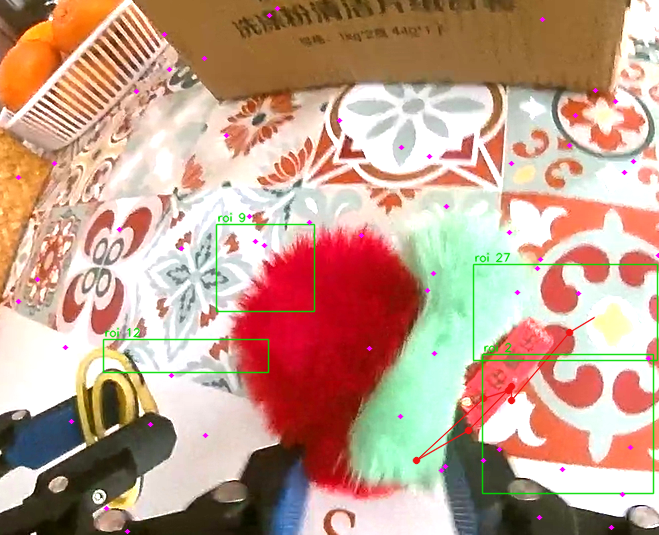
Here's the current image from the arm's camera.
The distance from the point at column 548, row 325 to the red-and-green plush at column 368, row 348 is 2.9 inches.
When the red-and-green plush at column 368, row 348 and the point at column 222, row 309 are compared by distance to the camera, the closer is the red-and-green plush at column 368, row 348.
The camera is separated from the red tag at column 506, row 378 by 4.9 inches.
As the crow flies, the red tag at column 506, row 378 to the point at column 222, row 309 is 4.9 inches.
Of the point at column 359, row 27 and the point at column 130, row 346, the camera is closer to the point at column 359, row 27.
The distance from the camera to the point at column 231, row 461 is 6.1 inches.
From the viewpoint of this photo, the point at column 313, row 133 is 8.1 inches away.
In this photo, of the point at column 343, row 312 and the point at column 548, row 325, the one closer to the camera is the point at column 343, row 312.
